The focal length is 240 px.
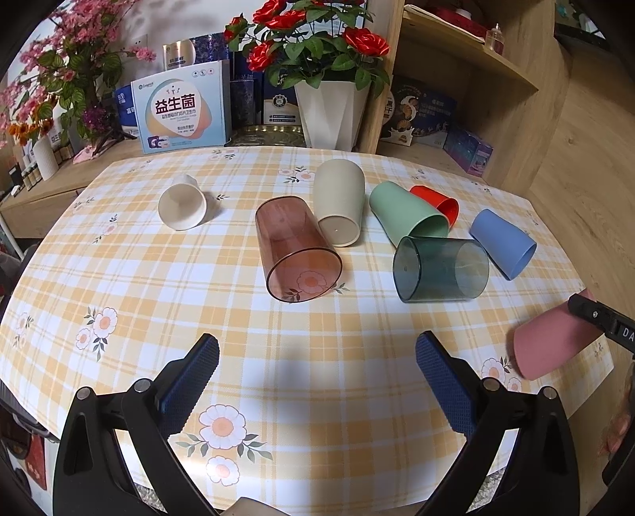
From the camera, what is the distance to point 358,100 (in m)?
0.427

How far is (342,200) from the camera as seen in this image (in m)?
0.270

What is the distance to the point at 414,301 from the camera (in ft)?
0.823

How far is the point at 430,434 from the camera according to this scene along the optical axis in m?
0.156

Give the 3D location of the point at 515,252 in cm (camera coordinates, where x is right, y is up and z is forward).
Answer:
(27.9, 1.7, 25.8)

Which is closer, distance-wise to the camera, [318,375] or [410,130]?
[318,375]

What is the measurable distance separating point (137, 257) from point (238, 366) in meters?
0.201

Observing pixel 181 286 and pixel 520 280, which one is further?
pixel 520 280

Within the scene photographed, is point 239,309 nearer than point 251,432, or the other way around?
point 251,432

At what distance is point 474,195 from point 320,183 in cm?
41.1

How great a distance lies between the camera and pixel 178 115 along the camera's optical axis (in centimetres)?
47.4

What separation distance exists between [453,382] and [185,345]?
0.691 ft

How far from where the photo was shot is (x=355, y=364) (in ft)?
0.655

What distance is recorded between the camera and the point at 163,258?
0.839ft

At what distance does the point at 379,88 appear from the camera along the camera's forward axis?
352mm

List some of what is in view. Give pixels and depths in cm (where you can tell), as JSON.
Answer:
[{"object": "pink cup", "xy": [556, 343]}, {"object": "flower pot", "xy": [330, 115], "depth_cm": 45.1}]

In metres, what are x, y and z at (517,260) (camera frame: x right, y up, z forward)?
(0.280, 0.005, 0.253)

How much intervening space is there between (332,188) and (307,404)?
0.751 feet
